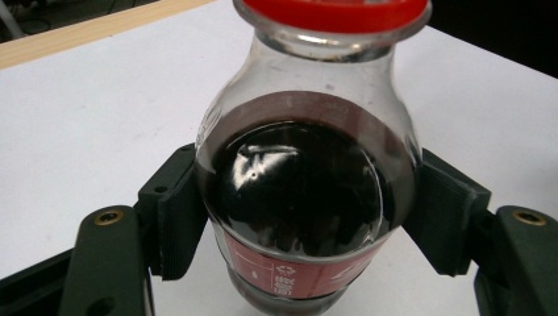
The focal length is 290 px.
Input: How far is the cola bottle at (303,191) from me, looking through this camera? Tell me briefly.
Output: The distance from the camera to the cola bottle at (303,191) is 6.5cm.
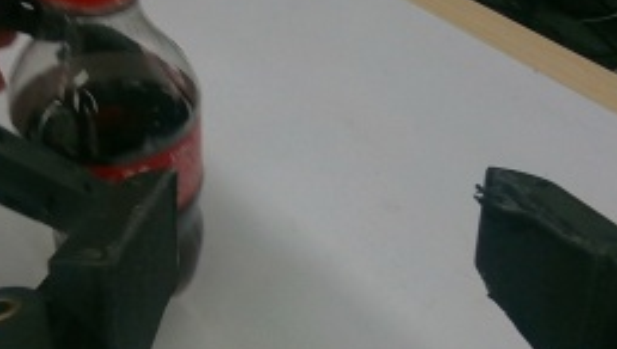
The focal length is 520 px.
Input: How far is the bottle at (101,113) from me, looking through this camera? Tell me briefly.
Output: The distance from the camera to the bottle at (101,113) is 14.8cm.
